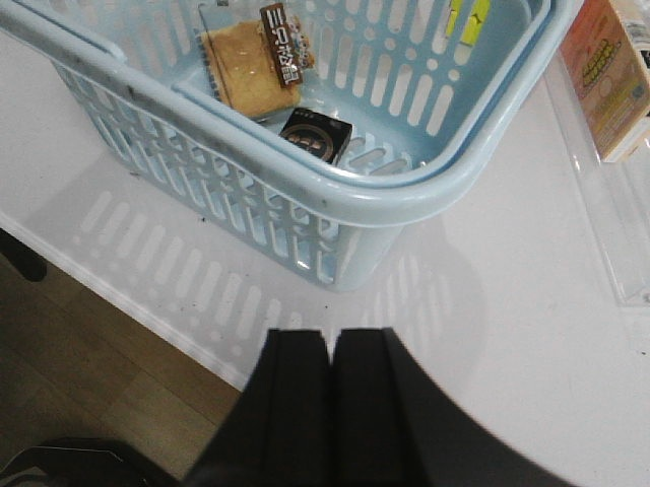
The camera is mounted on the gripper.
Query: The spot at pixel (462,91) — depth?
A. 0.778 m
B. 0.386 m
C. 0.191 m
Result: B
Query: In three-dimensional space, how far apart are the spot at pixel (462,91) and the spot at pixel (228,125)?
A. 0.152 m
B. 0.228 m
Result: B
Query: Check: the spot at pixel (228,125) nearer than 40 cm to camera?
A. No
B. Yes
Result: B
